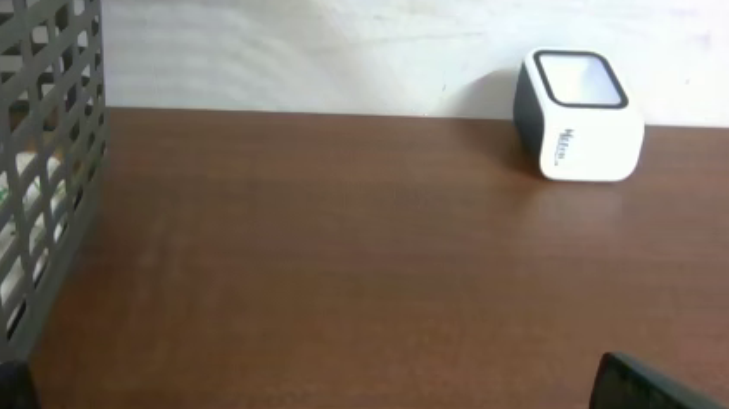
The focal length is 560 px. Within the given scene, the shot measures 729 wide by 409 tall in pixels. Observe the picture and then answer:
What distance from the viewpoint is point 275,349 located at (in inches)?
12.96

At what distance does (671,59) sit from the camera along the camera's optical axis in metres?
0.624

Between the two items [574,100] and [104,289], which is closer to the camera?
[104,289]

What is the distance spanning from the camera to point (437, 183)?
1.682 ft

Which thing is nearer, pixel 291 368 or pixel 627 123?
pixel 291 368

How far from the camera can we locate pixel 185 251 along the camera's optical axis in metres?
0.400

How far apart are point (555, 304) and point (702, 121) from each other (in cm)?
41.5

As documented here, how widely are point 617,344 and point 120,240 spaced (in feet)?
1.128

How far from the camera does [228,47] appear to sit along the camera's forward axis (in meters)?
0.590

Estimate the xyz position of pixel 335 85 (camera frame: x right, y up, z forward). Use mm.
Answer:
(-33, 132, 619)

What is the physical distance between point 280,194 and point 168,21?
0.810 feet

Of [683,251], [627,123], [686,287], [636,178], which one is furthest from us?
[636,178]

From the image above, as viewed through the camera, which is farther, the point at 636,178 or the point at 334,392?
the point at 636,178

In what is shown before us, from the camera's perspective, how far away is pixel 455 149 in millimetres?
574

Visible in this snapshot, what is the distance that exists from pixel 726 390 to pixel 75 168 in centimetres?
41.4

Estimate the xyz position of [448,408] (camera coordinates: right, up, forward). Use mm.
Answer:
(44, -108, 305)

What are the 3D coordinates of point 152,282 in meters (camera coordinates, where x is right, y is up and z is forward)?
(-0.143, -0.053, 0.370)

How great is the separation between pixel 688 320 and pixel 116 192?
17.19 inches

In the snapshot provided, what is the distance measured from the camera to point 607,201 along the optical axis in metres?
0.507

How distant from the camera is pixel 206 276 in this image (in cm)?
37.8

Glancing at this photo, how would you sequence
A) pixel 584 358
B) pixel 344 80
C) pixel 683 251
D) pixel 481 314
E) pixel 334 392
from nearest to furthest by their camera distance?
pixel 334 392, pixel 584 358, pixel 481 314, pixel 683 251, pixel 344 80

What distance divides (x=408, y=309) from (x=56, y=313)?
0.223 meters

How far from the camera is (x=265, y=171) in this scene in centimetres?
50.9
